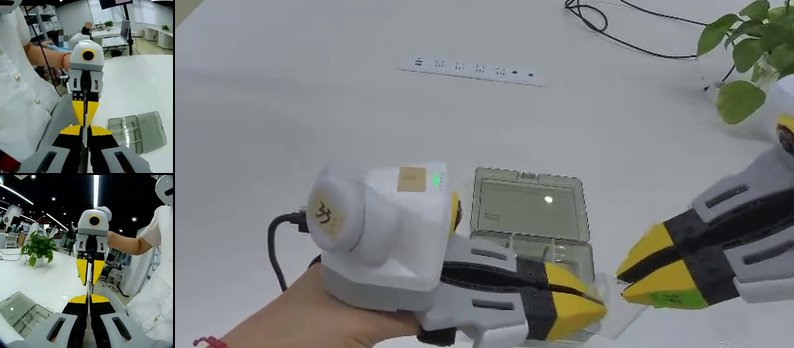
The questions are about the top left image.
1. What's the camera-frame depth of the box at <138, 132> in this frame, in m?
0.249 m
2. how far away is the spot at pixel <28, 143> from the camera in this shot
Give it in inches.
5.8 in
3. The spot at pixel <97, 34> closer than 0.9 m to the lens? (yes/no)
no
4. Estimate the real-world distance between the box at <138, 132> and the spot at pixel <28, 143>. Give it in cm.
35.4 cm
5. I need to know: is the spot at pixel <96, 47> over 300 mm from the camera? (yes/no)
no
